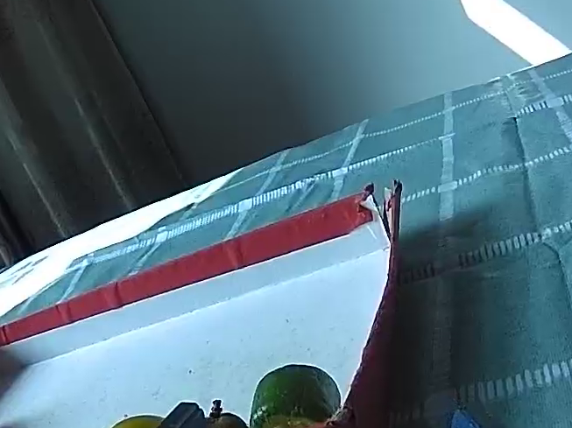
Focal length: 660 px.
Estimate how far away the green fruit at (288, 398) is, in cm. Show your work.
True size ~ 3.1 cm
Opposite edges: (251, 412), (335, 383)
Size in the image = sqrt((335 - 251)**2 + (412 - 383)**2) = 89 px
Distance from the camera = focal length * true size / size in the image = 660 * 3.1 / 89 = 23.0 cm
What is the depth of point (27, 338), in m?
0.423
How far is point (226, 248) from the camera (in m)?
0.379
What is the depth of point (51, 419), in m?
0.339
